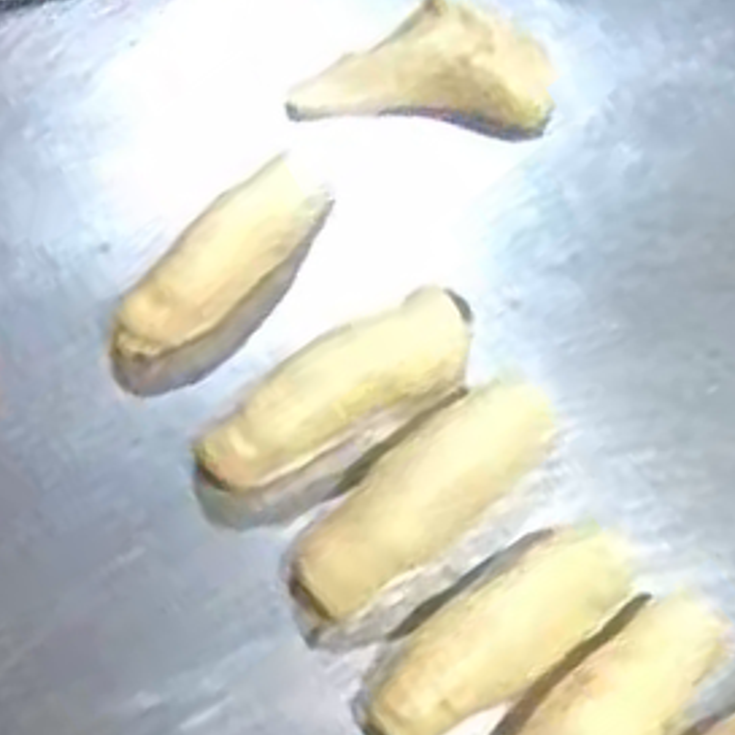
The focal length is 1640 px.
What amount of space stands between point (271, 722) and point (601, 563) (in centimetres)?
11.9

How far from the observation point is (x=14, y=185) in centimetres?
60.9

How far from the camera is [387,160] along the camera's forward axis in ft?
2.047

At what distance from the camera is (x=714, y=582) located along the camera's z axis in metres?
0.559

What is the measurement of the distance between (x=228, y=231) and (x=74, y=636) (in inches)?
6.09

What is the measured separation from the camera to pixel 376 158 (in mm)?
624

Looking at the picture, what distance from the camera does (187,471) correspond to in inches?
22.31

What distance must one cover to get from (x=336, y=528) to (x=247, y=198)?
126mm

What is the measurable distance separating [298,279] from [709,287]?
0.152 m

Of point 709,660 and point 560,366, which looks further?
point 560,366

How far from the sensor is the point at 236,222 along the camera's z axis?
0.589m

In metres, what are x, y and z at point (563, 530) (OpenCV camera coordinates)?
(0.064, 0.054, 0.550)

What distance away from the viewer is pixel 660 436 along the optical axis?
0.591 m

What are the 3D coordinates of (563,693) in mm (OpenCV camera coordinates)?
(60, 101, 519)

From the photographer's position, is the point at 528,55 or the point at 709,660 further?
the point at 528,55

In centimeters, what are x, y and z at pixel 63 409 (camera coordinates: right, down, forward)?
(-10.6, 1.5, 56.6)

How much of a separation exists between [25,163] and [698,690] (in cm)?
30.5

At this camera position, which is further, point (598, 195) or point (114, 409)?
point (598, 195)

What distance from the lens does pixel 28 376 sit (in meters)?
0.570

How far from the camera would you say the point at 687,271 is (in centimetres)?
62.6

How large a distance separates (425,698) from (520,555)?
57 mm
